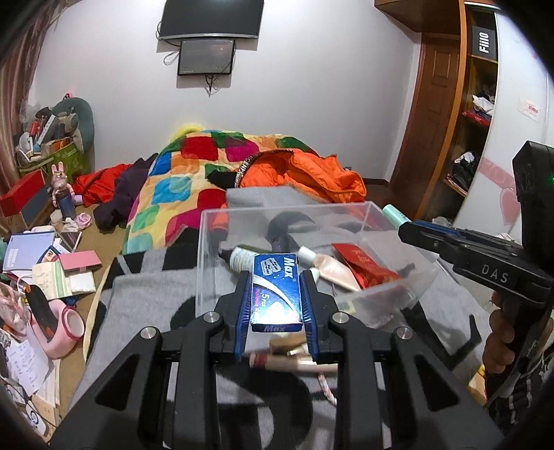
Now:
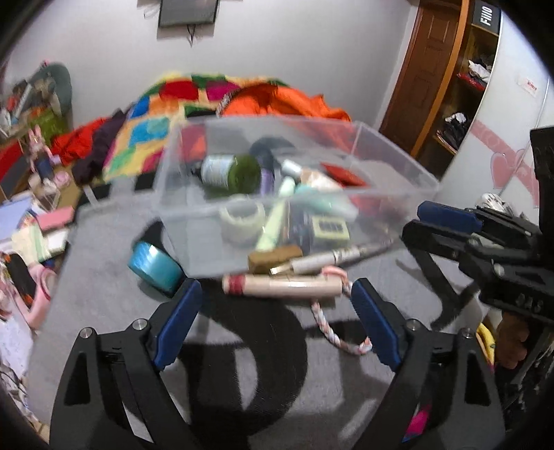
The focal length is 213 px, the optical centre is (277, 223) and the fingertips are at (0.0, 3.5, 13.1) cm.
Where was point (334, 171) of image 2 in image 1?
[345, 252]
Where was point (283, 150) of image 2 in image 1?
[299, 224]
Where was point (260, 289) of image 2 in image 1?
[278, 366]
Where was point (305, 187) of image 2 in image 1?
[318, 273]
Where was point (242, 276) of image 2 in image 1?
[264, 355]
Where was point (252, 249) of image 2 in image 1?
[273, 335]
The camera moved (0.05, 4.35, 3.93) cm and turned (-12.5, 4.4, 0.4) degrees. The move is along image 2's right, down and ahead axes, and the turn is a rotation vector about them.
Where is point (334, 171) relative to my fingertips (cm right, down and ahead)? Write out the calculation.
Match in image 1: (345, 252)
Lens distortion: too large to triangulate
Depth ≈ 27.1 cm
Right of the camera ≈ 7.7 cm
Down from the camera ≈ -7.0 cm
Offset = (right, down, depth) − fingertips = (7.7, -7.0, 27.1) − (0.0, 3.5, 13.1) = (7.7, -10.5, 14.0) cm
Between the fingers? no
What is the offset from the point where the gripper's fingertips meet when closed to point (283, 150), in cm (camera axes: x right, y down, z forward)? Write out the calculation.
Match in image 1: (299, 224)
Lens distortion: too large to triangulate
Depth ≈ 26.8 cm
Right of the camera ≈ 0.8 cm
Down from the camera ≈ -9.6 cm
Offset = (right, down, depth) − fingertips = (0.8, -9.6, 26.8) − (0.0, 3.5, 13.1) = (0.8, -13.1, 13.7) cm
Between the fingers? no
